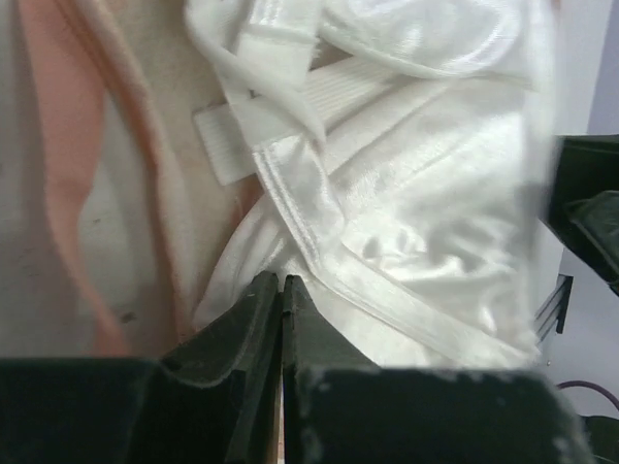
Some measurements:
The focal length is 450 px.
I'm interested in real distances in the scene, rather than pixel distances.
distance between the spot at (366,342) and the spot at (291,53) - 10.7 centimeters.
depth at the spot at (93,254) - 11.1 centimeters.
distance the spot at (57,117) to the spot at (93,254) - 3.4 centimeters.
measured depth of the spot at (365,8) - 13.7 centimeters.
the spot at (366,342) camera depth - 17.1 centimeters.
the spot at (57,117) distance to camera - 9.6 centimeters.
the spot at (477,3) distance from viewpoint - 15.4 centimeters.
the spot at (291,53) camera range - 12.5 centimeters.
